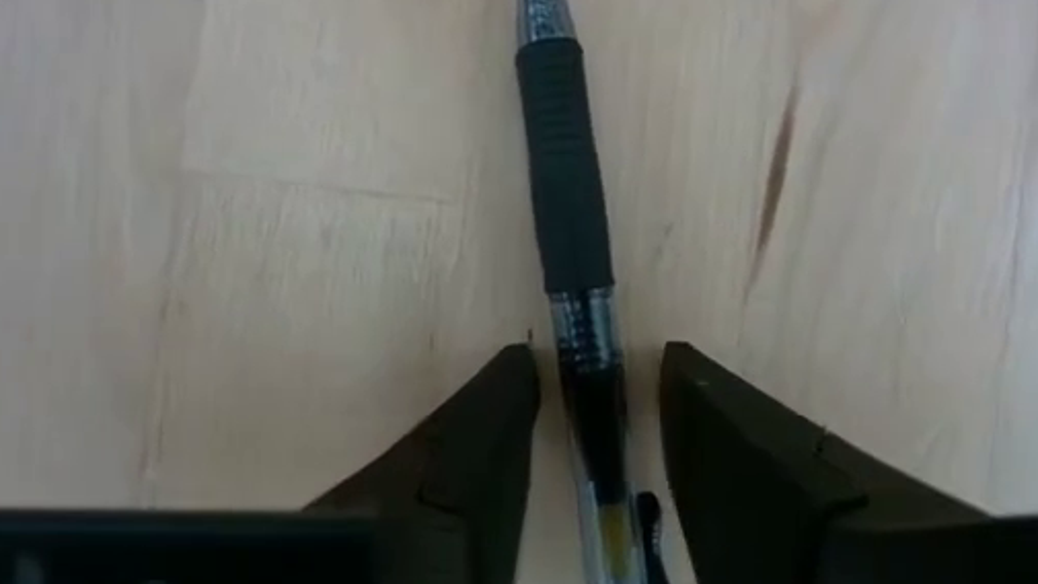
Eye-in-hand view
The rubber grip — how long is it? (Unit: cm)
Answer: 3.1 cm
